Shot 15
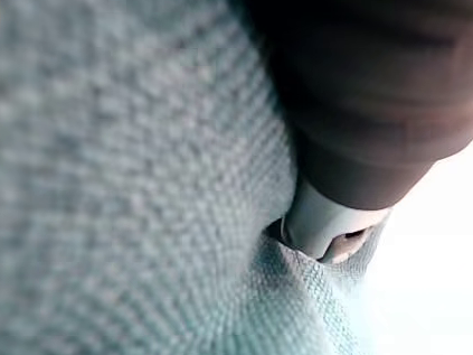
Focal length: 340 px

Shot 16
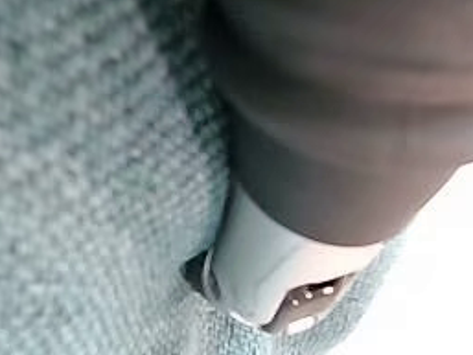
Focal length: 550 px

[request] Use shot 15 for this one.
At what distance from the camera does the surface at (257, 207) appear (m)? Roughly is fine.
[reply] 0.08 m
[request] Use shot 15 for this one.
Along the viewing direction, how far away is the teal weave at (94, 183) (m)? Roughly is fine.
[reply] 0.05 m
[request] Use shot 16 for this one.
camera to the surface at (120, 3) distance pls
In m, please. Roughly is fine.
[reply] 0.07 m
